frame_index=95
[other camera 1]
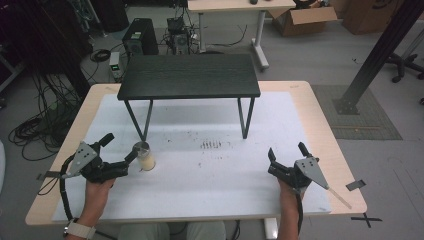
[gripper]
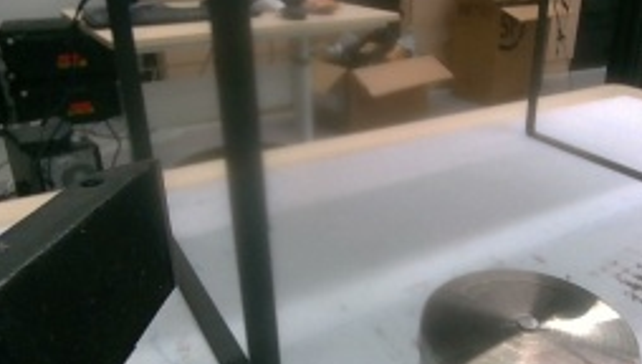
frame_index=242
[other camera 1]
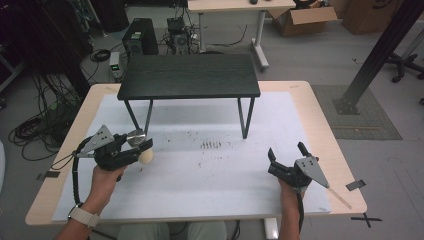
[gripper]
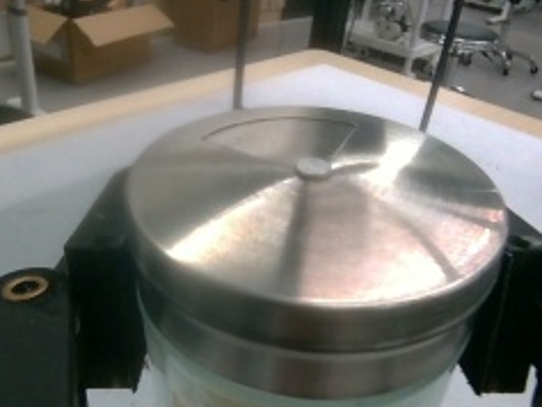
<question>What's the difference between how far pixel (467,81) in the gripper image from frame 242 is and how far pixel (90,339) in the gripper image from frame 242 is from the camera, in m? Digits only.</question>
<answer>2.81</answer>
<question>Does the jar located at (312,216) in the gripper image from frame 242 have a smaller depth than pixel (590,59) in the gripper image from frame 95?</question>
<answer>Yep</answer>
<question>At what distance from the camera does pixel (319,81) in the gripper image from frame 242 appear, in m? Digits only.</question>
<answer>0.62</answer>
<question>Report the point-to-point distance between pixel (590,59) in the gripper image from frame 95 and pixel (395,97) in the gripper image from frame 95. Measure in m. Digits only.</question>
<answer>1.75</answer>
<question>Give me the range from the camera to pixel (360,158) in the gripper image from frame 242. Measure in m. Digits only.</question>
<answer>0.09</answer>
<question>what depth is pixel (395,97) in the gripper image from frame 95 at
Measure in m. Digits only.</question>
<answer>2.41</answer>
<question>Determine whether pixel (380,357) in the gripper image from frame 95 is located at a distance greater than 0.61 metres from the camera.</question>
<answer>Nope</answer>
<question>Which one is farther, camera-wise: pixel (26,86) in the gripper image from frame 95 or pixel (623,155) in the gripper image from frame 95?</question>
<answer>pixel (26,86) in the gripper image from frame 95</answer>
